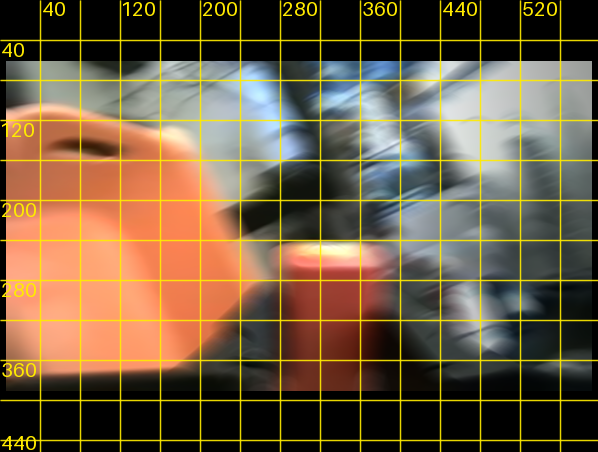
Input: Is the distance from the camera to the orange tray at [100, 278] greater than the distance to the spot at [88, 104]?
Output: no
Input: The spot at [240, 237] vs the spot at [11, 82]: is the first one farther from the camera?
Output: yes
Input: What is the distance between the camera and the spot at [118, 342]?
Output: 21 centimeters
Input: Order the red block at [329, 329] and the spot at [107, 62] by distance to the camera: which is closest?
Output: the red block at [329, 329]
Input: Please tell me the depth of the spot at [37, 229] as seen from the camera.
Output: 20 centimeters
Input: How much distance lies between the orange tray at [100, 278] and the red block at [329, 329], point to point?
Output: 19 centimeters
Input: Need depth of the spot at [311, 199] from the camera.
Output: 87 centimeters
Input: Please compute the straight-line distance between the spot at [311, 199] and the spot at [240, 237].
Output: 22 centimeters
